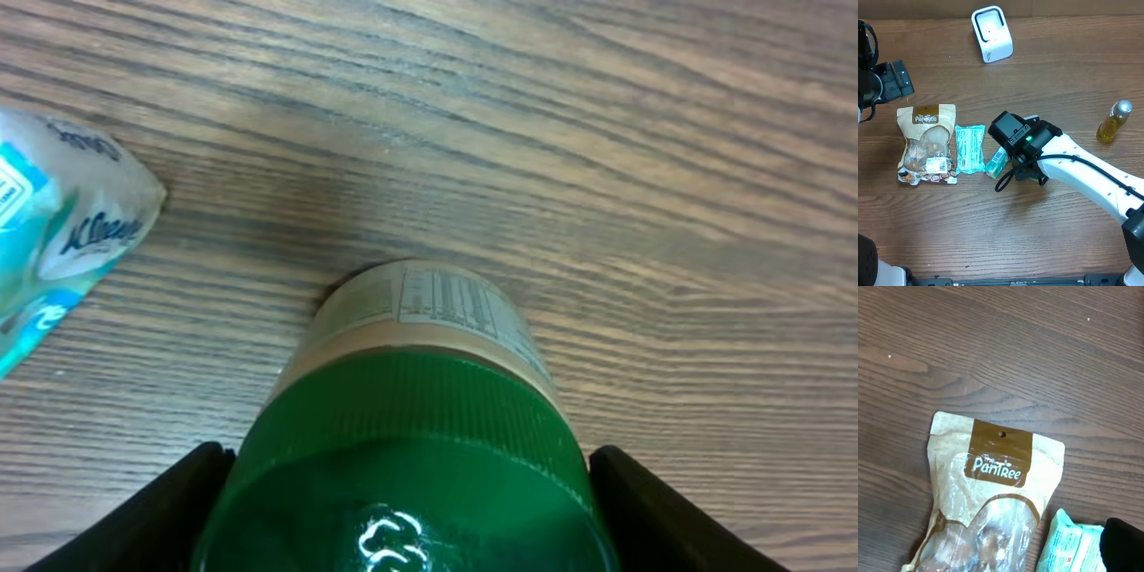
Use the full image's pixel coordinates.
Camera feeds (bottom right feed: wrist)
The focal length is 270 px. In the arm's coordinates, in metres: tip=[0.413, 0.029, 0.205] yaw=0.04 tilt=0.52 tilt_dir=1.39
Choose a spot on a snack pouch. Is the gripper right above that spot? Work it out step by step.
Snack pouch: at (988, 501)
Where the gripper would land: (946, 475)
Offset right in the image ≈ 0.044 m
Offset up in the image ≈ -0.027 m
Image right, in the arm's axes = (cos(yaw), sin(yaw)) = (cos(0.04), sin(0.04)) = (0.999, 0.040)
Image up, in the arm's axes = (-sin(yaw), cos(yaw)) = (-0.040, 0.999)
Move = offset right · image right + offset up · image up = 0.044 · (0.999, 0.040) + (-0.027) · (-0.040, 0.999) = (0.045, -0.025) m
Target = tip + move = (0.413, 0.029) + (0.045, -0.025) = (0.458, 0.004) m
Length of the move = √(0.045² + (-0.025)²) = 0.051 m
Lined up (within 0.02 m)? 0.051 ≥ 0.02, so no
